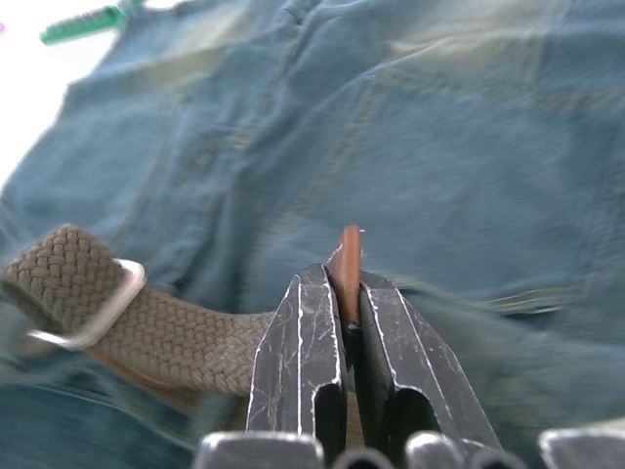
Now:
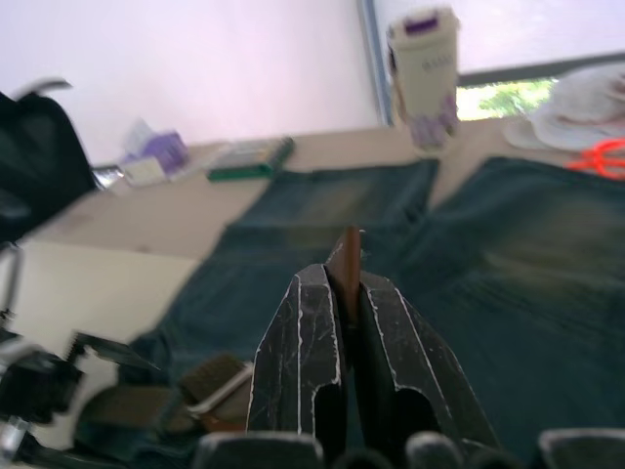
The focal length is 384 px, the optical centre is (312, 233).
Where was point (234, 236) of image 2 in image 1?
[83, 95]
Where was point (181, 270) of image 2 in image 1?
[18, 151]
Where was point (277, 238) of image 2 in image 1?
[137, 84]
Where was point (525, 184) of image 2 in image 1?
out of view
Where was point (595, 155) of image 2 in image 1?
out of view
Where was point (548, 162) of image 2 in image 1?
out of view
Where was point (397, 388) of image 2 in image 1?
on the gripper
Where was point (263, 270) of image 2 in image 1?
[121, 121]
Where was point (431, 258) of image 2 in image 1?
[326, 53]
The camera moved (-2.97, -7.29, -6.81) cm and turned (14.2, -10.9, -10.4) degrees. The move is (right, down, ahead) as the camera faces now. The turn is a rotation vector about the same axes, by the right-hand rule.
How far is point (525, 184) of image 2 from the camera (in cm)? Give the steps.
Match in image 1: out of view, so can't triangulate
Depth by eye: about 40.9 cm
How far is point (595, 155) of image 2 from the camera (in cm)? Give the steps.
Match in image 1: out of view, so can't triangulate
Depth by eye: about 42.4 cm
